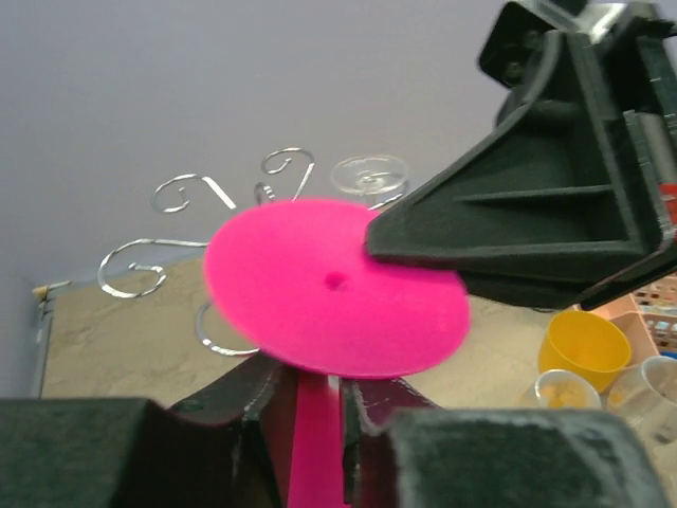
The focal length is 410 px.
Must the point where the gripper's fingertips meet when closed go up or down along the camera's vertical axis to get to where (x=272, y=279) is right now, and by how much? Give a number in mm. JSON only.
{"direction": "up", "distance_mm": 19}

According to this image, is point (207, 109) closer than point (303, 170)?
Yes

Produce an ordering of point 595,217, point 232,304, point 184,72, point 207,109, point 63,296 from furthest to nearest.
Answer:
point 63,296
point 207,109
point 184,72
point 595,217
point 232,304

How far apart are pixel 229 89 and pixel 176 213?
25.2 cm

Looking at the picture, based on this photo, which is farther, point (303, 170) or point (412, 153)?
point (412, 153)

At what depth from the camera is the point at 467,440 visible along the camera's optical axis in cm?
3.2

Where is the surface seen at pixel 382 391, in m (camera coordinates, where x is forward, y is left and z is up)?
(0.083, -0.008, -0.027)

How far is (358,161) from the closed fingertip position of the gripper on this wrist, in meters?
0.262

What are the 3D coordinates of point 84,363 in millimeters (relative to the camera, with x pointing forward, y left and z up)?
(622, 397, -162)

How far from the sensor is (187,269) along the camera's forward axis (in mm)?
774

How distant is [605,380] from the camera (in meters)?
0.422

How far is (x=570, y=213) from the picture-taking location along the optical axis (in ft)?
0.442

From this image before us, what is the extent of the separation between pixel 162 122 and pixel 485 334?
2.041ft

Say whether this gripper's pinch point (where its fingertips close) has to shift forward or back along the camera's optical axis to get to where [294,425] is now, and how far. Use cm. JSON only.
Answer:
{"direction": "back", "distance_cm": 3.8}

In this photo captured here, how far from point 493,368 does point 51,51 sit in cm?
76.4

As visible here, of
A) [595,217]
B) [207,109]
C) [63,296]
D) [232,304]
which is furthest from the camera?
[63,296]

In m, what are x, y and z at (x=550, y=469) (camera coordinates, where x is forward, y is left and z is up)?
(0.030, -0.015, -0.016)

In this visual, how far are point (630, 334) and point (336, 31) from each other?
64.6cm

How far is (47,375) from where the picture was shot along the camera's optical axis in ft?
1.998

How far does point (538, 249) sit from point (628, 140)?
0.155ft

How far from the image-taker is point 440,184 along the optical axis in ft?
0.442

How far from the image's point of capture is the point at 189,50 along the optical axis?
2.016 ft

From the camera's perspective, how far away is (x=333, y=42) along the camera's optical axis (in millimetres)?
687

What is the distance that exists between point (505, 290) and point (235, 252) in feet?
0.293

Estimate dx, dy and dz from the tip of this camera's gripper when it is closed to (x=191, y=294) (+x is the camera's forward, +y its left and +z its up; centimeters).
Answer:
(57.8, 26.1, -4.1)

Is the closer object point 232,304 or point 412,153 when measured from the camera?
point 232,304

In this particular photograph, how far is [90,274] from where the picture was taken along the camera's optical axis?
0.778 m
